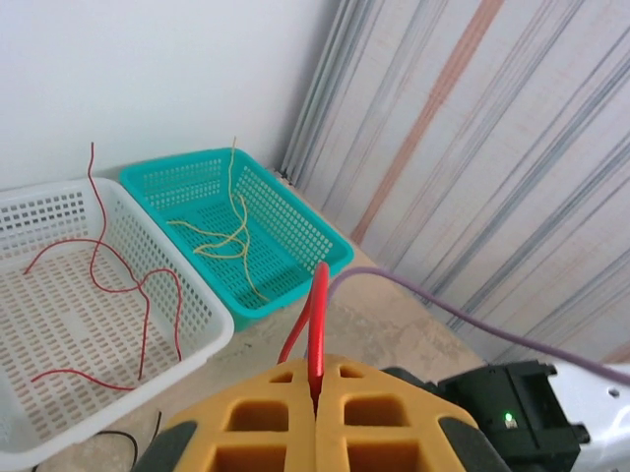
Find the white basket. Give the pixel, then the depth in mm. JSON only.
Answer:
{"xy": [212, 339], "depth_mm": 487}

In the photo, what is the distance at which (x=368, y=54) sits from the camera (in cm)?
79.1

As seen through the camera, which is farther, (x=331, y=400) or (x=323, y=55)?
(x=323, y=55)

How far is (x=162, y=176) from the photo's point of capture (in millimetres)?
684

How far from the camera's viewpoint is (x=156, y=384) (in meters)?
0.40

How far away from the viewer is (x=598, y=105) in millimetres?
571

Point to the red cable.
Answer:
(317,315)

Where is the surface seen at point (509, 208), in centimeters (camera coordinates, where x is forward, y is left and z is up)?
(69.6, -36.2, 4.5)

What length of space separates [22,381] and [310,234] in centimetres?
46.8

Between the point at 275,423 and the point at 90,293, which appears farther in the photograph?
the point at 90,293

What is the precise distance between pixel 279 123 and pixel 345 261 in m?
0.48

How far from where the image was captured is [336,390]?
72 millimetres

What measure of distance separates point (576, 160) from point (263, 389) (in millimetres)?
705

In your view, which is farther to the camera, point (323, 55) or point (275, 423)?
point (323, 55)

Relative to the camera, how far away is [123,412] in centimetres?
37.2

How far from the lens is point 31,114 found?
0.57m

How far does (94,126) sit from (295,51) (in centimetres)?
44.6

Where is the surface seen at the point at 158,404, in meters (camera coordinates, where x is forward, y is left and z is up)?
(0.484, 0.193, -0.218)

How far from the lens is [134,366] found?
19.74 inches

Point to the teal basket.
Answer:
(325, 258)
